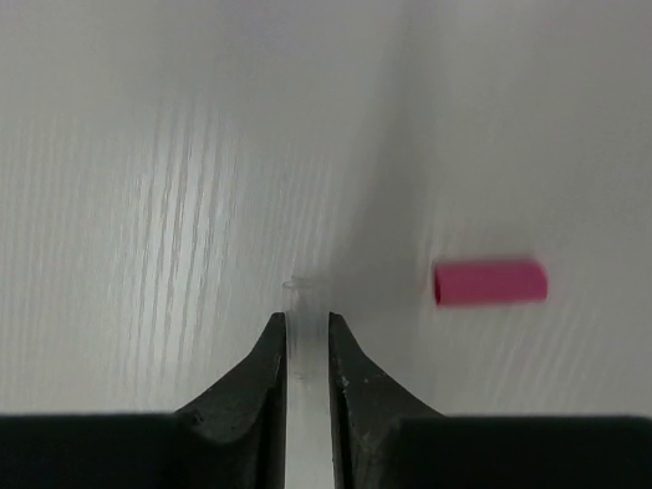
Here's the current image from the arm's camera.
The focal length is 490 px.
<question>Find the depth of the surface at (219, 45). Answer in a sentence.</question>
<answer>It's about 139 mm away.</answer>
<question>The surface at (624, 163) and the surface at (350, 380): which one is nearer to the camera? Tell me briefly.</question>
<answer>The surface at (350, 380), by the look of it.</answer>
<question>Camera-to-surface at (52, 151) range? Tell me briefly.</question>
<answer>Depth: 148 mm.</answer>
<question>the depth at the surface at (294, 139)? Answer in a sentence.</question>
<answer>That's 144 mm.</answer>
